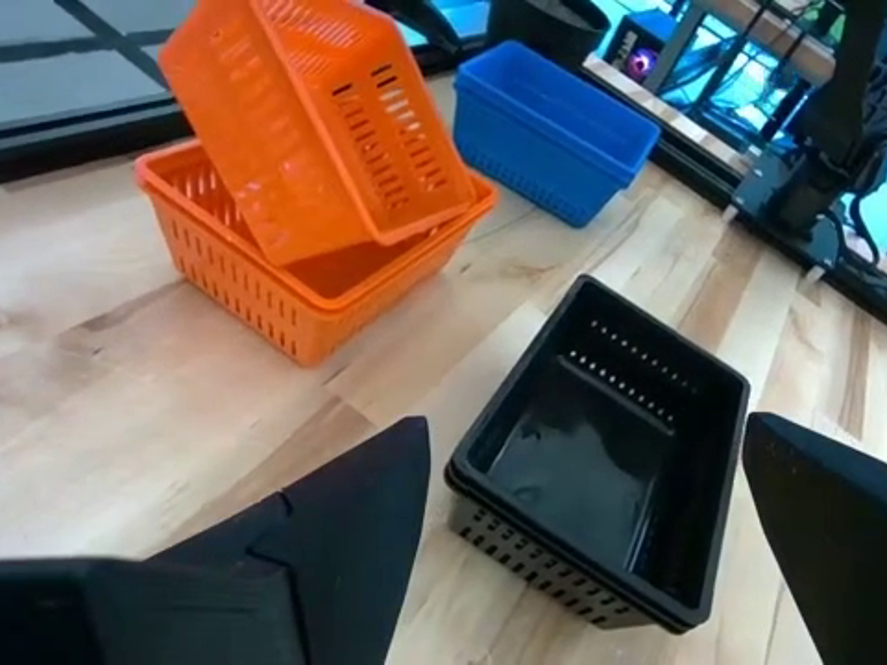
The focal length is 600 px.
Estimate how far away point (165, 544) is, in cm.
22.2
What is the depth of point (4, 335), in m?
0.248
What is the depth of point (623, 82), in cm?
77.9
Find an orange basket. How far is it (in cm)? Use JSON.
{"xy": [278, 67], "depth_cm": 21.2}
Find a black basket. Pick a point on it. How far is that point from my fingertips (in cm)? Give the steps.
Where the fingertips would meet: pixel (587, 443), depth ≈ 11.0 cm
Black basket: pixel (590, 471), depth ≈ 31.8 cm
Ahead = object depth - fingertip depth = 31.8 - 11.0 = 20.8 cm
Right of the fingertips ≈ 2.1 cm
Down from the fingertips ≈ 5.2 cm
Distance = sqrt(ahead^2 + right^2 + down^2) = sqrt(20.8^2 + 2.1^2 + 5.2^2) = 21.5 cm
